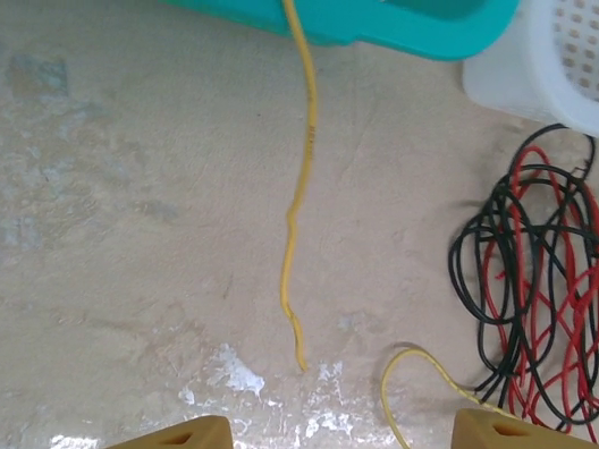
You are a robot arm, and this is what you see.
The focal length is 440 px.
Which way — right or left — should the gripper move to line up with the teal basket @ (433, 28)?
=> right
Suppose the gripper extends 20 cm forward. Do the fingertips end up short of the point level with the teal basket @ (433, 28)?
=> no
